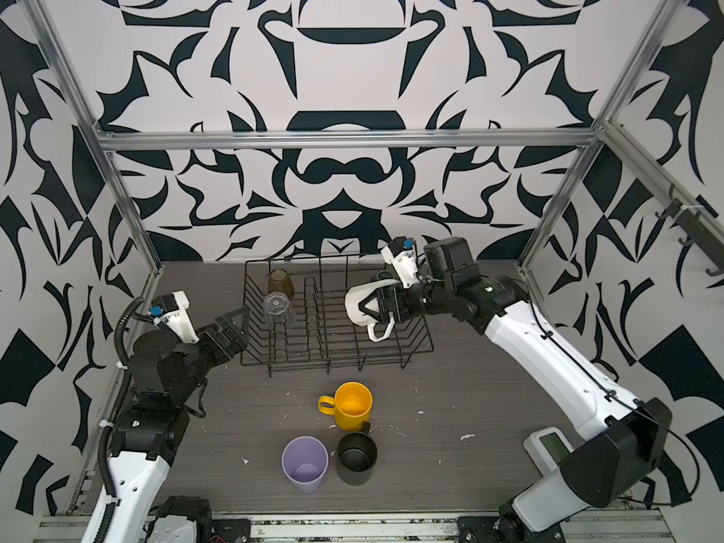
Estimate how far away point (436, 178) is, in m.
1.062
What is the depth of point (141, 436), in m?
0.506
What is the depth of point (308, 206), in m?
1.131
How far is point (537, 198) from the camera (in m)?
1.094
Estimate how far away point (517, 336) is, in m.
0.511
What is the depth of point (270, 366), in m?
1.003
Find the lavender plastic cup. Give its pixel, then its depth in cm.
(305, 459), 73.5 cm
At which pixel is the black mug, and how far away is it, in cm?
(357, 453), 85.4 cm
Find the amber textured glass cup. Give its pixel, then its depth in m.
(279, 281), 1.058 m
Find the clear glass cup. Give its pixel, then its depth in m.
(277, 305), 0.984 m
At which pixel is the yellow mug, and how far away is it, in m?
(351, 404), 0.918 m
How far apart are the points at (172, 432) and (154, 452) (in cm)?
3.3
